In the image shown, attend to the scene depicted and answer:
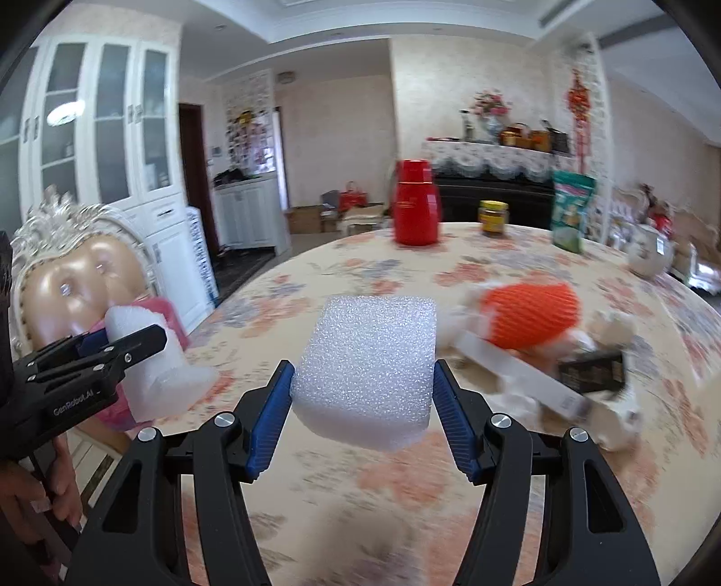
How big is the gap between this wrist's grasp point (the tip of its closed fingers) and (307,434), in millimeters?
151

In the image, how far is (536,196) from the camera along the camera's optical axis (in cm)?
204.5

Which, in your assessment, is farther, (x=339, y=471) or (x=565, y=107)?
(x=565, y=107)

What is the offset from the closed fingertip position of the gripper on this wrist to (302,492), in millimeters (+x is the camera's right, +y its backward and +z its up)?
(-50, -51, -120)

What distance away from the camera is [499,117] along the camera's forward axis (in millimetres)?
2072

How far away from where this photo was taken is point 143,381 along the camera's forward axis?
0.137 metres

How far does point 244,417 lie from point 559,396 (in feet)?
0.859

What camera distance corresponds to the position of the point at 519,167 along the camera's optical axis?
6.738 ft

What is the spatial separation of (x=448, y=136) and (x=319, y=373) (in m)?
2.890

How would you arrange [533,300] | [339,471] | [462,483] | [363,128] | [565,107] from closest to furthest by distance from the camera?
[462,483]
[339,471]
[533,300]
[565,107]
[363,128]

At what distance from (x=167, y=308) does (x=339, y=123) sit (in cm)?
407.1

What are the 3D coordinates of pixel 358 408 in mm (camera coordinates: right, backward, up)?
(-2, -100, -42)

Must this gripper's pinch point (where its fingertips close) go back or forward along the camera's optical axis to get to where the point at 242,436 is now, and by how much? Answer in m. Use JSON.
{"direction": "back", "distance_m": 0.062}

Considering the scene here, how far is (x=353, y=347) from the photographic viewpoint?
0.402 ft

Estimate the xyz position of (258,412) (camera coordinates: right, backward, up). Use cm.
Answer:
(-3.3, -7.7, -3.6)

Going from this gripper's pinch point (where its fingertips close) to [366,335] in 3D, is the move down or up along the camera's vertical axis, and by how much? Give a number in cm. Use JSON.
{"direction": "up", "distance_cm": 1.9}

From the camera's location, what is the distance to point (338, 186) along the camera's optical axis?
13.073ft

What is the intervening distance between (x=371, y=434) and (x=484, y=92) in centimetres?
299.7

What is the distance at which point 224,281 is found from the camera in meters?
2.566

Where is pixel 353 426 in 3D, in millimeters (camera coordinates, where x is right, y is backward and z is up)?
(-4, -100, -50)

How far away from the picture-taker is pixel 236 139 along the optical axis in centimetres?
292.1

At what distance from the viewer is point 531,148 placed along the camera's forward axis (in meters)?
1.988

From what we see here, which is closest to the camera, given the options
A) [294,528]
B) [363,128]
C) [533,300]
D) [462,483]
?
[294,528]

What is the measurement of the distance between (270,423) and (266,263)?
124.26 inches

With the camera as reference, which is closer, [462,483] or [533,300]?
[462,483]

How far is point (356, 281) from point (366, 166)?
3.750 metres

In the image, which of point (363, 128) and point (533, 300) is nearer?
point (533, 300)
